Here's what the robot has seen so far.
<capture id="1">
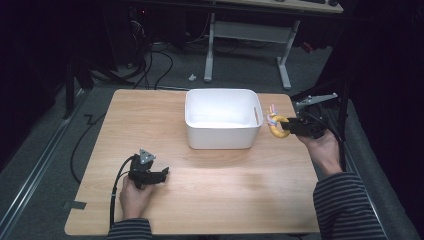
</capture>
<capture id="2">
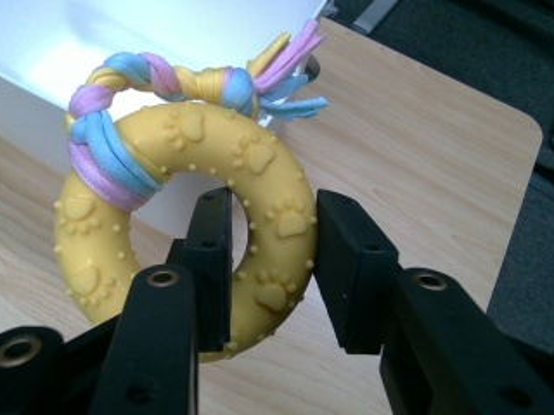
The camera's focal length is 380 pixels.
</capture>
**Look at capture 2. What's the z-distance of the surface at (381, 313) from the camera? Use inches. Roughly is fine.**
about 3 in

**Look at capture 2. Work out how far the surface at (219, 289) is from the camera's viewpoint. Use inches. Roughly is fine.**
about 3 in

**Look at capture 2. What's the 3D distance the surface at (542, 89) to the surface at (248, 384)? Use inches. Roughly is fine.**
about 57 in

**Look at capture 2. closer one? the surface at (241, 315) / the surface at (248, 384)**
the surface at (241, 315)

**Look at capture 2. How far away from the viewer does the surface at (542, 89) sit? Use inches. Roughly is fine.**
about 51 in

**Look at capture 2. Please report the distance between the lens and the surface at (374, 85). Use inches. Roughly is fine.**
about 16 in

